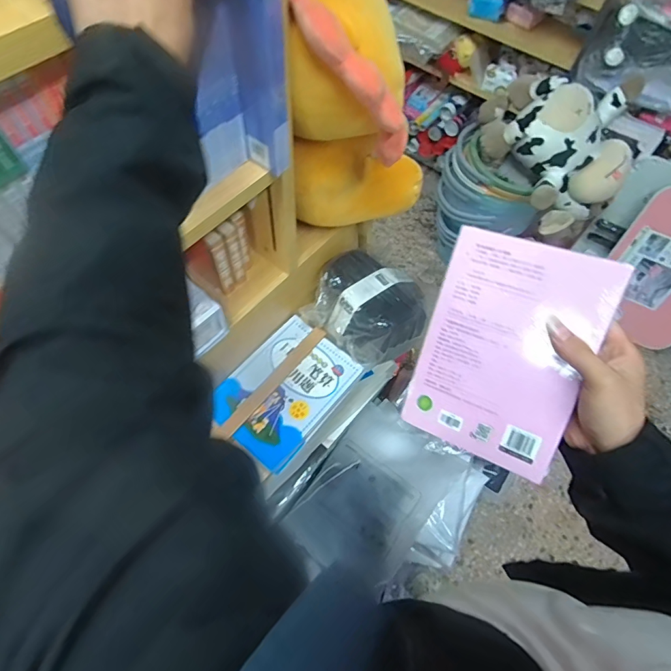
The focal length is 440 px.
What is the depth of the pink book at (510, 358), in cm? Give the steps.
Edges: (549, 245), (467, 451)
Real size ~ 21.0 cm
Size in pixels = sqrt((549 - 467)**2 + (451 - 245)**2) = 222 px
Depth = focal length * real size / size in pixels = 440 * 21.0 / 222 = 41.6 cm
